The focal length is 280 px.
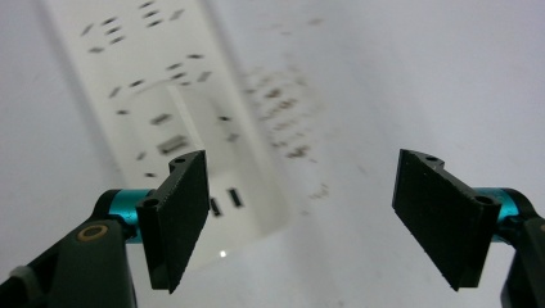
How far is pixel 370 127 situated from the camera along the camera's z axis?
191mm

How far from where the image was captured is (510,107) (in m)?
0.191

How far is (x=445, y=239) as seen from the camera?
0.077 m

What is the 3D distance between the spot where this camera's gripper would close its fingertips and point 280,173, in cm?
7.6

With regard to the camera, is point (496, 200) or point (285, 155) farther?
point (285, 155)

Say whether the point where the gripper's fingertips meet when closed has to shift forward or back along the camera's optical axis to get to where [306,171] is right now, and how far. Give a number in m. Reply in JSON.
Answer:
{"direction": "forward", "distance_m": 0.078}

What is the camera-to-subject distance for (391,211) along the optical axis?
0.622ft

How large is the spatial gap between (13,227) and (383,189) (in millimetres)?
254

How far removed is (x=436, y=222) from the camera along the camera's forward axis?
81mm

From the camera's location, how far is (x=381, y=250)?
0.623 ft

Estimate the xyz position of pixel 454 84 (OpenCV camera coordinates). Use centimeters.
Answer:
(12.6, -4.8, 19.1)

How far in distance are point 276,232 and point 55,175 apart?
0.512ft

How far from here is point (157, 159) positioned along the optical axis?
16.6 centimetres

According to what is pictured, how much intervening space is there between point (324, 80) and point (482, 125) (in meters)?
0.113

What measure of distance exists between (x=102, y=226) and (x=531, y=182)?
246 millimetres

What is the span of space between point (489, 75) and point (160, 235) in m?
0.228

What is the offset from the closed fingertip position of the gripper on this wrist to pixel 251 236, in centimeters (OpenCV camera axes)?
(-2.1, 4.3, 5.3)

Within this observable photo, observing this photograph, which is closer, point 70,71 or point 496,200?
point 496,200

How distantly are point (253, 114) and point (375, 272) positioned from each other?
0.136 m

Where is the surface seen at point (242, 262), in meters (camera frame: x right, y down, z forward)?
(-0.020, 0.074, 0.190)

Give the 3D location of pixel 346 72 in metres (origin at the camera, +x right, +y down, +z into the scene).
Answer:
(0.051, -0.056, 0.191)

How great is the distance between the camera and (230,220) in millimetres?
167

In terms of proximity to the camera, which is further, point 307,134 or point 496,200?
point 307,134

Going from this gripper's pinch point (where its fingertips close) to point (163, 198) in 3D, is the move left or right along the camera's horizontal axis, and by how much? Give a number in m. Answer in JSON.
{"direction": "left", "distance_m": 0.037}

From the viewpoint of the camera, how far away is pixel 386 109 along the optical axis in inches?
7.54
